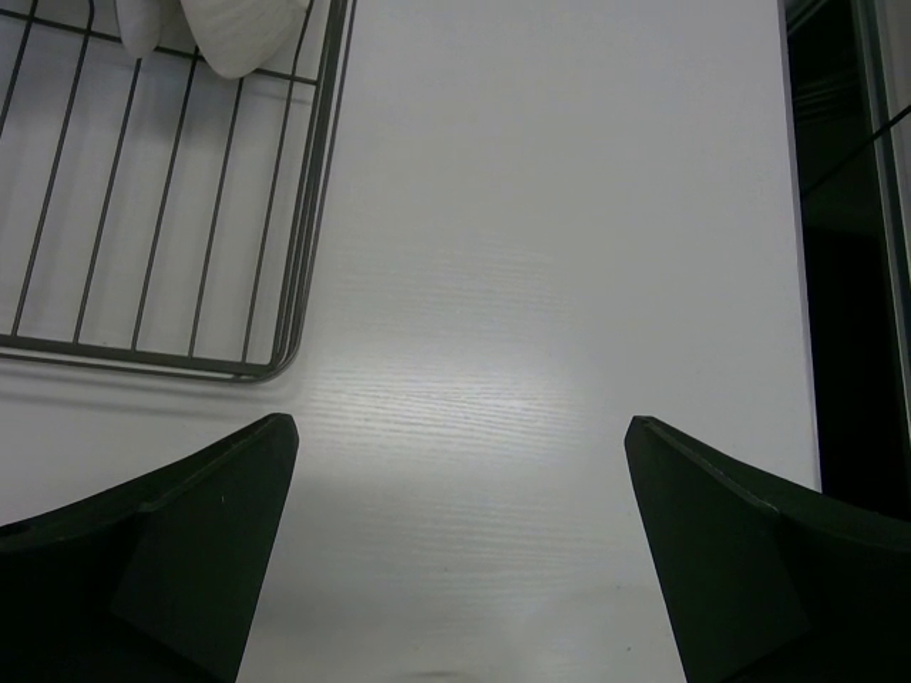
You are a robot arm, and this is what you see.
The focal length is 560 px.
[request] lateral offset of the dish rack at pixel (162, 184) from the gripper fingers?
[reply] Just about 18.4 centimetres left.
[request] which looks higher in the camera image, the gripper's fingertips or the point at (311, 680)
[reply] The gripper's fingertips are higher in the camera image.
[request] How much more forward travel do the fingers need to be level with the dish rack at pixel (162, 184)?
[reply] Around 22.6 centimetres to go.
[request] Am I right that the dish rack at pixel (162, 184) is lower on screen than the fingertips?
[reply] No.
